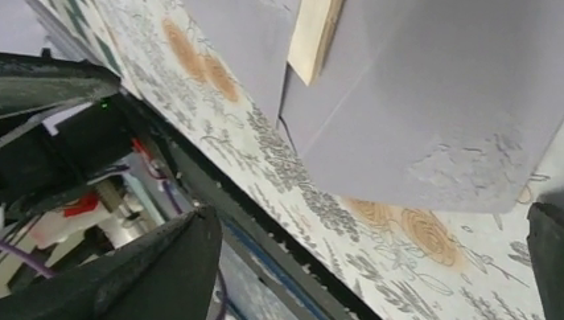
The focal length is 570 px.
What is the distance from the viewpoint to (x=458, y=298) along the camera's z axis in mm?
214

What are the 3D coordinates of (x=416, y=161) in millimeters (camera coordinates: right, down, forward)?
(42, 1, 173)

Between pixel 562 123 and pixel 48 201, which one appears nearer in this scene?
pixel 562 123

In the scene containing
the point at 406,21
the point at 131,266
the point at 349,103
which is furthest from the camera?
the point at 349,103

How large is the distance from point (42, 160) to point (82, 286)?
50.0 centimetres

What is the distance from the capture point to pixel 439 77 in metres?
0.145

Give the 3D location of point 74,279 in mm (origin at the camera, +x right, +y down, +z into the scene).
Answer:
(-33, 20, 101)

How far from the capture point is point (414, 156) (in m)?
0.173

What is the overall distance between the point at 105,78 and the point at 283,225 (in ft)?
0.645

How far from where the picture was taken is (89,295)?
0.093 meters

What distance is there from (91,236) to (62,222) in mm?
427

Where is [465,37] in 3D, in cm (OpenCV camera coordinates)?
(4.3, -2.9, 12.8)

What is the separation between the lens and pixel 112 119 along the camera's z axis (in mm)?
600

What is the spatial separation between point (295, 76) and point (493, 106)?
0.102 m

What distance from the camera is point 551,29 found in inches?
4.14

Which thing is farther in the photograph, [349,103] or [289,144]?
[289,144]

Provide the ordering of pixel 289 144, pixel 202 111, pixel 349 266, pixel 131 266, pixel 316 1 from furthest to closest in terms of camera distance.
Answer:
1. pixel 202 111
2. pixel 349 266
3. pixel 289 144
4. pixel 316 1
5. pixel 131 266

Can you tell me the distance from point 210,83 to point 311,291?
0.572ft

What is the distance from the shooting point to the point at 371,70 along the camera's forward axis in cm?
17.2

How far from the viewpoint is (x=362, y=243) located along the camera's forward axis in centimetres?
26.8

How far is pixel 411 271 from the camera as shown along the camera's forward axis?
0.782 feet

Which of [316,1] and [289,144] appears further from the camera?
[289,144]

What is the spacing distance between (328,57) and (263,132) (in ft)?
0.367
